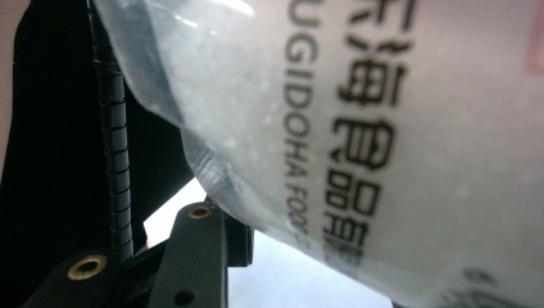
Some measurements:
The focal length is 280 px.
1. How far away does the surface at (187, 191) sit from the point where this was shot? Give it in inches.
The camera is 16.2 in from the surface at (187, 191).
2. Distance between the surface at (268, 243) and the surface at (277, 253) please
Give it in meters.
0.017 m or so.
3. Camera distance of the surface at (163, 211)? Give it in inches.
Its depth is about 16.1 in.
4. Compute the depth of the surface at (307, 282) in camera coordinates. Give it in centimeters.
The surface at (307, 282) sits about 24.0 cm away.
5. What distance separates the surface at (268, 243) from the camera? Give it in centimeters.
28.6 cm from the camera.
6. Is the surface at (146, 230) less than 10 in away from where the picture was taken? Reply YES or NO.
NO
